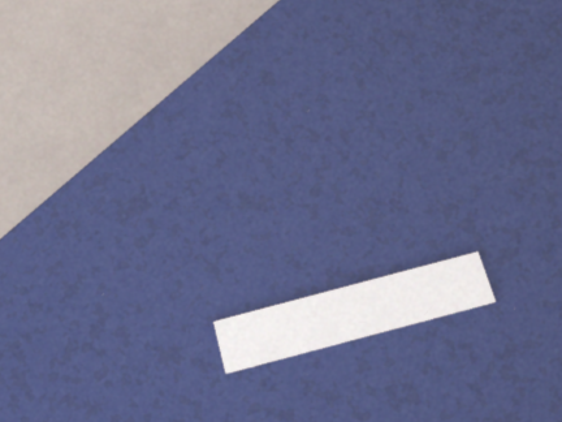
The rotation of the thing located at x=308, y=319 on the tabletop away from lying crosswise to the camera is 15°.
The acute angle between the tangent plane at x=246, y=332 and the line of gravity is 90°.
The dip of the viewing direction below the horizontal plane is 75°.
